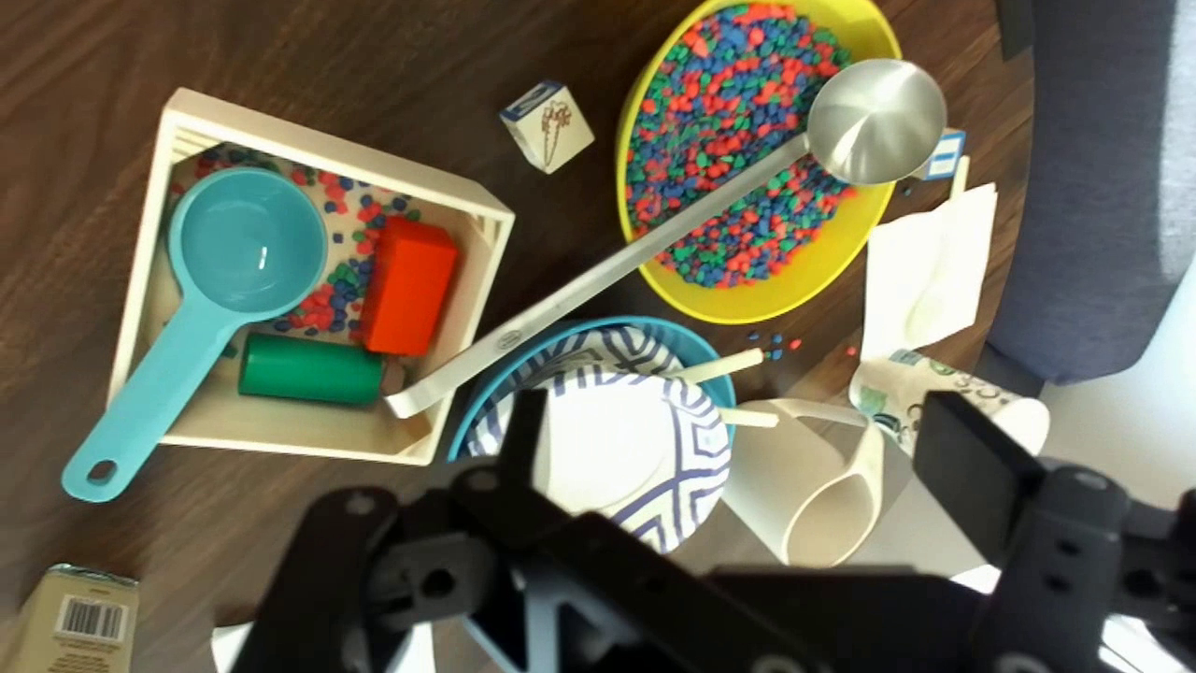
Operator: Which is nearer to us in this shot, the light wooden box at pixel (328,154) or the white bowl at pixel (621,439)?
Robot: the light wooden box
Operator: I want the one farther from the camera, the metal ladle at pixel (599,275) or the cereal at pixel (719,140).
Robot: the cereal
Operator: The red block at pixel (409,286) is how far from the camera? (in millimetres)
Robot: 322 millimetres
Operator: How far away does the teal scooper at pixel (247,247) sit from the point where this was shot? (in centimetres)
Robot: 29.8 centimetres
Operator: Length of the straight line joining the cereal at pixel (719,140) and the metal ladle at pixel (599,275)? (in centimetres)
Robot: 11.2 centimetres
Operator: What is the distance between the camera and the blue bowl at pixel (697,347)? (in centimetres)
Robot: 37.8 centimetres
